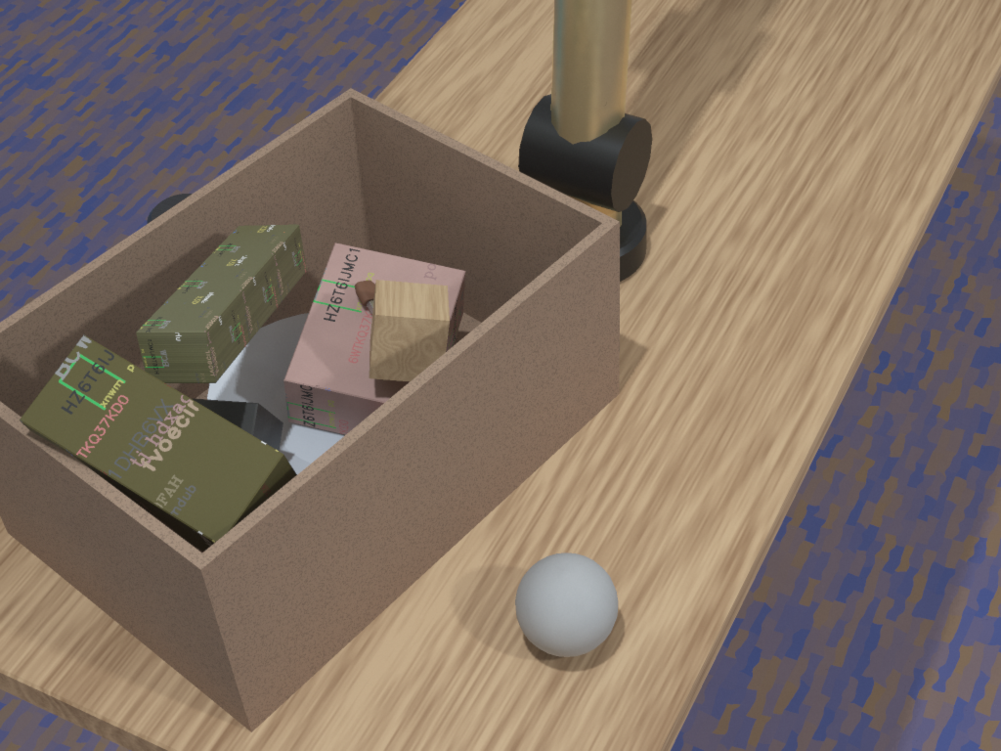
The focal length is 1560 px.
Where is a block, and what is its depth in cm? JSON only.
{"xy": [407, 329], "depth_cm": 104.9}
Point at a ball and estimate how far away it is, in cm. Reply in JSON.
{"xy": [566, 604], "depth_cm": 98.1}
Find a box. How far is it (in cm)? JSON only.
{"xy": [222, 304], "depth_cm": 98.8}
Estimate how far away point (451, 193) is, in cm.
117.1
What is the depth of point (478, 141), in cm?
142.0
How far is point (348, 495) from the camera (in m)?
0.960
